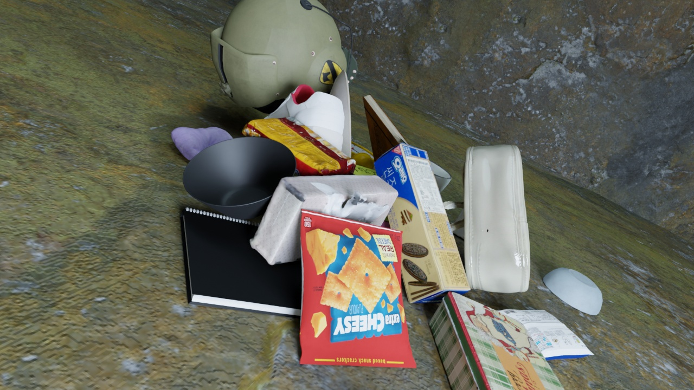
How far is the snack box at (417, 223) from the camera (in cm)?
64.8
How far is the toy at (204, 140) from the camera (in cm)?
73.2
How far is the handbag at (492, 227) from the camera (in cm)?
75.9
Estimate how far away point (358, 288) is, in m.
0.470
